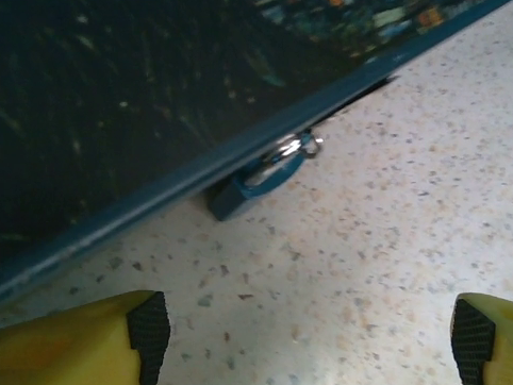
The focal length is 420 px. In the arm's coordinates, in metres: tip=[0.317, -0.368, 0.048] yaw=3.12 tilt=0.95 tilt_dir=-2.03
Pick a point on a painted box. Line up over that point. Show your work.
Painted box: pixel (152, 46)
Going straight down, the gripper lands at: (247, 314)
Gap right in the image ≈ -0.046 m
Gap up in the image ≈ 0.030 m
Image right, in the arm's axes = (cos(yaw), sin(yaw)) = (cos(3.12), sin(3.12)) = (-1.000, 0.022)
Image up, in the arm's axes = (-sin(yaw), cos(yaw)) = (-0.022, -1.000)
Move = gap right × image right + gap up × image up = -0.046 × (-1.000, 0.022) + 0.030 × (-0.022, -1.000) = (0.045, -0.031) m
Target = tip + move = (0.317, -0.368) + (0.045, -0.031) = (0.362, -0.399) m
Distance to move = √(0.045² + (-0.031)²) = 0.055 m
Lined up already (within 0.02 m)? 0.055 ≥ 0.02, so no
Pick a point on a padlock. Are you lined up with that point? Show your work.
Padlock: pixel (262, 181)
Going straight down, the gripper lands at: (247, 314)
Gap right in the image ≈ -0.008 m (measured parallel to the ground, though from here the point appears right of the landing spot)
Gap up in the image ≈ 0.033 m
Image right, in the arm's axes = (cos(yaw), sin(yaw)) = (cos(3.12), sin(3.12)) = (-1.000, 0.022)
Image up, in the arm's axes = (-sin(yaw), cos(yaw)) = (-0.022, -1.000)
Move = gap right × image right + gap up × image up = -0.008 × (-1.000, 0.022) + 0.033 × (-0.022, -1.000) = (0.007, -0.033) m
Target = tip + move = (0.317, -0.368) + (0.007, -0.033) = (0.324, -0.401) m
Distance to move = √(0.007² + (-0.033)²) = 0.034 m
Lined up (within 0.02 m)? 0.034 ≥ 0.02, so no
